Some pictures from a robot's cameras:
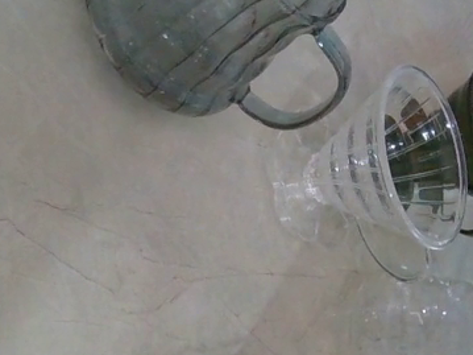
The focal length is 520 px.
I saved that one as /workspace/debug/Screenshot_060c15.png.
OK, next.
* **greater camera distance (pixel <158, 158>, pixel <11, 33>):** Pixel <158, 158>
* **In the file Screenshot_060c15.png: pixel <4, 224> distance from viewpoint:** 20.3 centimetres
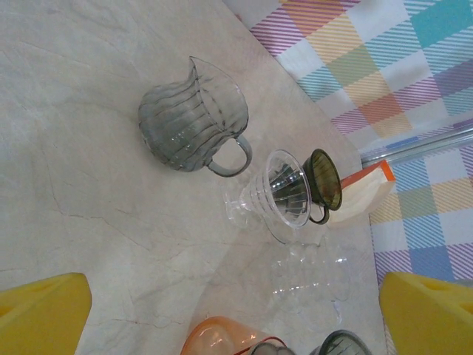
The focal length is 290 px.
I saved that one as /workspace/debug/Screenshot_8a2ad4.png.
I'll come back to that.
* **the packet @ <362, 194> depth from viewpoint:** 59.8 centimetres
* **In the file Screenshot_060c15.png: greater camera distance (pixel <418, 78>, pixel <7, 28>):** Pixel <418, 78>
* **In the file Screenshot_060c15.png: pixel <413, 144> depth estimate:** 34.5 centimetres
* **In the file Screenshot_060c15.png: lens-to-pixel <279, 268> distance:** 32.3 centimetres
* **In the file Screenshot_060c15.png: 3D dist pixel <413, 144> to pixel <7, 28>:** 24.9 centimetres
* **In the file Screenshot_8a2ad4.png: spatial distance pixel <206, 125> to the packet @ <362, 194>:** 43.5 centimetres
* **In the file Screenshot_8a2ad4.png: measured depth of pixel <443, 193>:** 78.9 centimetres
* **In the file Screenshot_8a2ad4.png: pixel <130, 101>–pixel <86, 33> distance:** 8.2 centimetres
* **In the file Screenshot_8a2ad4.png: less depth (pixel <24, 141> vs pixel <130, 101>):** Pixel <24, 141>
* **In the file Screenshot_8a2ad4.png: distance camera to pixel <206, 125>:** 29.0 centimetres
